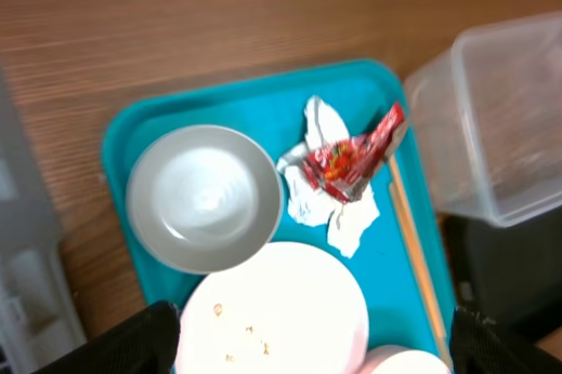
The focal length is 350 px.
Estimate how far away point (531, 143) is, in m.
0.474
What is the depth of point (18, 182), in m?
0.250
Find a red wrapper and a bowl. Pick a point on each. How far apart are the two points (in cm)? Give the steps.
Red wrapper: pixel (340, 167), depth ≈ 33.7 cm
Bowl: pixel (205, 192), depth ≈ 30.9 cm
Offset across the image ≈ 12.3 cm
Depth offset = 33.7 - 30.9 = 2.8 cm
Straight-line distance = √(offset across the image² + depth offset²) = √(12.3² + 2.8²) = 12.6 cm
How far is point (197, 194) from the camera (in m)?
0.307
